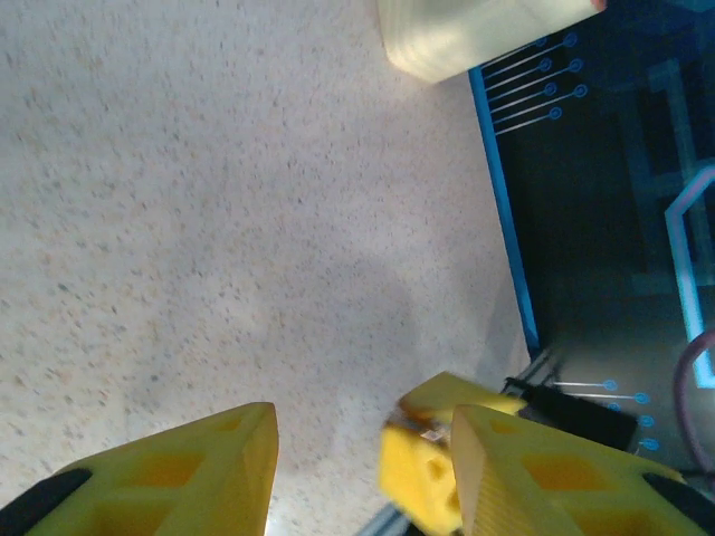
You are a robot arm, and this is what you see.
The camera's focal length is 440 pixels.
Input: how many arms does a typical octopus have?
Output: eight arms
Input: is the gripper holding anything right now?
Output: nothing clearly between the jaws
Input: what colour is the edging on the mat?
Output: the mat's edging is blue.
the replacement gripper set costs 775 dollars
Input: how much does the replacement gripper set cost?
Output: it costs 775 dollars.
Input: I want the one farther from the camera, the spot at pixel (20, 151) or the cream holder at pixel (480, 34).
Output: cream holder at pixel (480, 34)
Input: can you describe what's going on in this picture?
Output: a gripper with two yellow jaws is hovering over a pale speckled surface. there's a dark mat with blue circuit-style lines on the right and part of a cream object at the top. a blurry yellow and black item sits near the right jaw.
